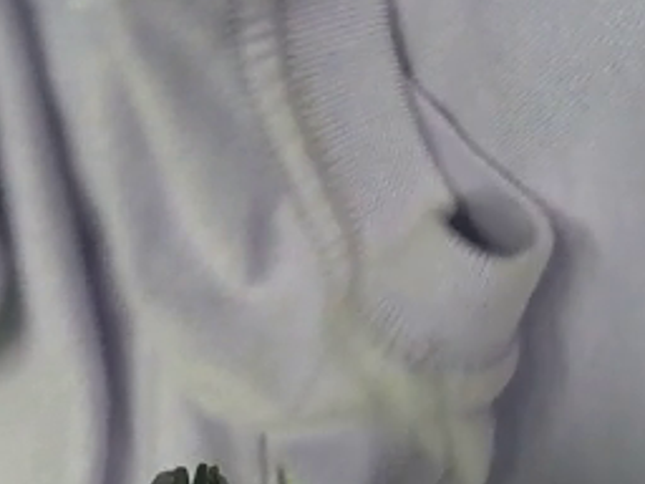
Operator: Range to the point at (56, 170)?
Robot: 19.1 cm
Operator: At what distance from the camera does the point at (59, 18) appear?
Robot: 18.5 cm
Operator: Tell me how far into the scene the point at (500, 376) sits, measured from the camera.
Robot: 16.0 cm
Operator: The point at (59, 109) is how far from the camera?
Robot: 19.0 cm
